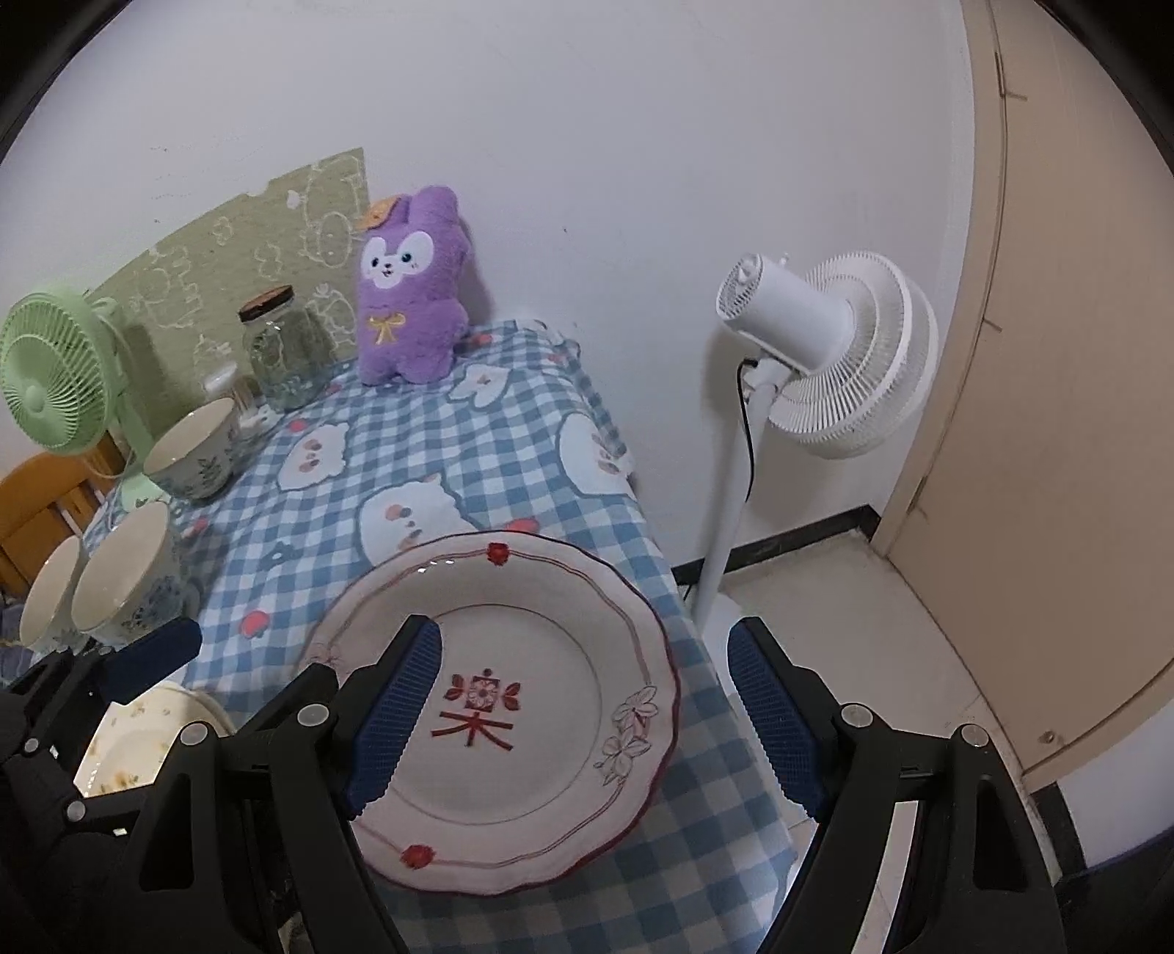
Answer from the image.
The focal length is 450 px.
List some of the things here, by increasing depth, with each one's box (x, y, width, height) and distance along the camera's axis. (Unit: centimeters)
- white plate: [303, 532, 376, 363]; 18.1 cm
- glass jar: [238, 285, 95, 127]; 40.2 cm
- purple plush toy: [356, 186, 115, 199]; 40.4 cm
- white fan: [692, 252, 246, 408]; 44.2 cm

